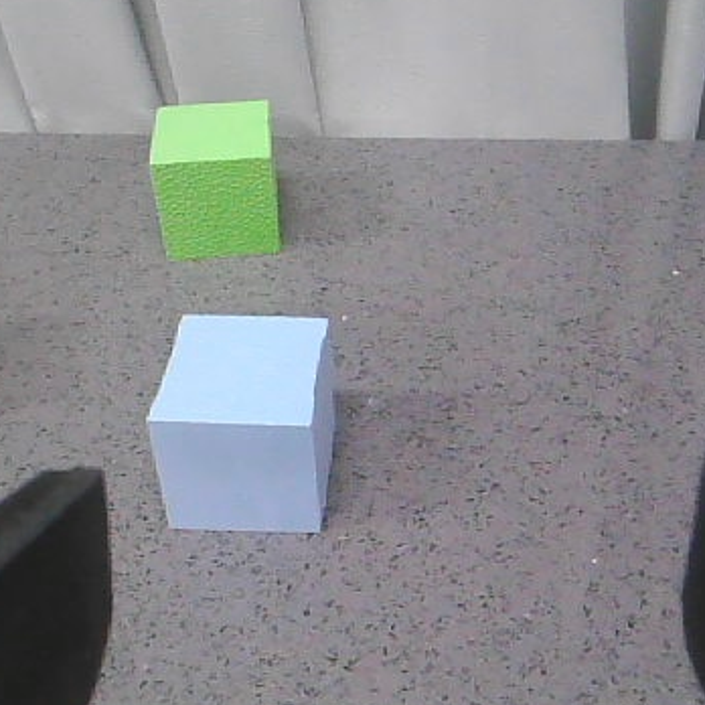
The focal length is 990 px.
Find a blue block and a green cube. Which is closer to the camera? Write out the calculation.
Blue block: pixel (242, 412), depth ≈ 35.6 cm
Green cube: pixel (211, 148), depth ≈ 50.7 cm
Compare the depths: 35.6 < 50.7
Closer to the camera: blue block
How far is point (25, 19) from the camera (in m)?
0.595
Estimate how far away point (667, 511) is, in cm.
39.7
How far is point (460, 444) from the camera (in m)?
0.426
